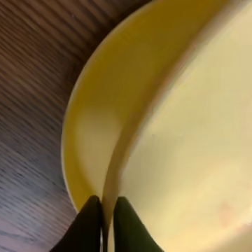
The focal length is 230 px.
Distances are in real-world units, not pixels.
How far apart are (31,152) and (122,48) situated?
0.091 metres

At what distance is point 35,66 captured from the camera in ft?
0.458

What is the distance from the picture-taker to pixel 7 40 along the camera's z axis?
132 mm

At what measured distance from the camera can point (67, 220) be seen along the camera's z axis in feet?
0.551

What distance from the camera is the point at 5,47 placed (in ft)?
0.436

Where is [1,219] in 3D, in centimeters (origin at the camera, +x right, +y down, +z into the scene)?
(-9.0, 6.7, 15.5)

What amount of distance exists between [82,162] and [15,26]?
0.094 m

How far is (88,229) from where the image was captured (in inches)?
2.55

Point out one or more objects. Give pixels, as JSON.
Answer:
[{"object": "top plate", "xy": [219, 126]}]

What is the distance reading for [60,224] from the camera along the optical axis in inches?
6.58

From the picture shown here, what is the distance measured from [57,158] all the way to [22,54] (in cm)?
7.2

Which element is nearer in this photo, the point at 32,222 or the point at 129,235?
the point at 129,235

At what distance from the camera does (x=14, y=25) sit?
0.432 feet

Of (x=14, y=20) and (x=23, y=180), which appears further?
(x=23, y=180)

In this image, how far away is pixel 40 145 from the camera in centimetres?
15.1

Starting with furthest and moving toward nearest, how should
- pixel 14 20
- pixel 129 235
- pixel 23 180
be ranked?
pixel 23 180, pixel 14 20, pixel 129 235

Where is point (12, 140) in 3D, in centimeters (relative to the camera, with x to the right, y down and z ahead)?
(-7.6, 1.0, 14.6)

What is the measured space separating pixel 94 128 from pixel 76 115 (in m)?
0.014
